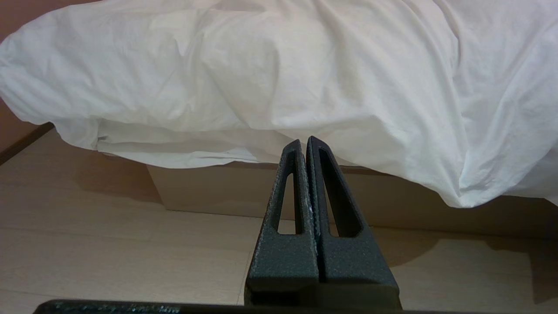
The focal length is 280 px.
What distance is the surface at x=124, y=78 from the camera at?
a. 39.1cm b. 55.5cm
b
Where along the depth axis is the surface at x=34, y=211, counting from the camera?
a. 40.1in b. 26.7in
a
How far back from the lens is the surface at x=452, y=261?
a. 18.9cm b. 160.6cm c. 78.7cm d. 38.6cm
c
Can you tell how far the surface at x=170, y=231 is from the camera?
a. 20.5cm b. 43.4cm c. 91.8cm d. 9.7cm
c
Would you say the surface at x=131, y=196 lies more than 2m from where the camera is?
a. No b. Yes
a
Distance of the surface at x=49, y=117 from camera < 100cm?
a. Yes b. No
a
